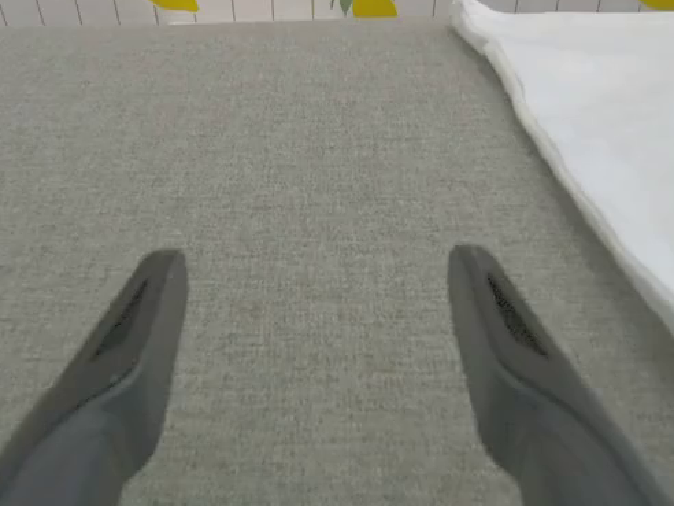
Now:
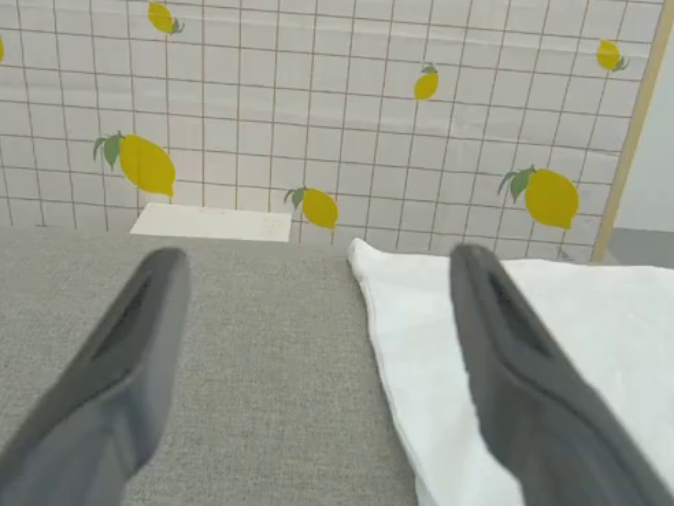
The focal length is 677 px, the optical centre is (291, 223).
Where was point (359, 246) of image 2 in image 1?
[468, 2]
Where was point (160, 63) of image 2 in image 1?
out of view
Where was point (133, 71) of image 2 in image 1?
out of view
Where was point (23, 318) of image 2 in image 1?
out of view
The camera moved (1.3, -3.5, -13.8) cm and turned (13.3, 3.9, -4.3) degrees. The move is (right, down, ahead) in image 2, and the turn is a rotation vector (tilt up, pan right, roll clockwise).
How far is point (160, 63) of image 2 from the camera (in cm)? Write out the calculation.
Match in image 1: out of view, so can't triangulate
Estimated depth: about 92.5 cm
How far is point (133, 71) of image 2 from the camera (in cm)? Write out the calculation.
Match in image 1: out of view, so can't triangulate
Estimated depth: about 93.2 cm
